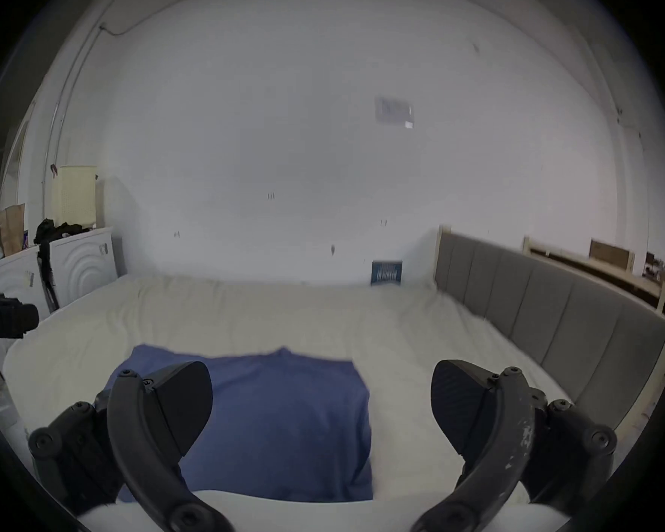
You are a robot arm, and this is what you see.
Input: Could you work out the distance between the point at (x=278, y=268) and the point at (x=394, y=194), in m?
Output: I'd say 0.762 m.
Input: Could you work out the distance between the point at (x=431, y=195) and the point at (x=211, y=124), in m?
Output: I'd say 1.354 m.
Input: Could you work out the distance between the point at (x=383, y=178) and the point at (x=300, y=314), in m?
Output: I'd say 0.811 m.
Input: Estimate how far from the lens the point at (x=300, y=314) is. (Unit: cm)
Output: Maybe 79.2 cm.
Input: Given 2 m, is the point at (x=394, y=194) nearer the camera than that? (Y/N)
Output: Y
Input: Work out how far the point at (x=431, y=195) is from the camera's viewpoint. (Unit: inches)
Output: Maybe 43.0 in.
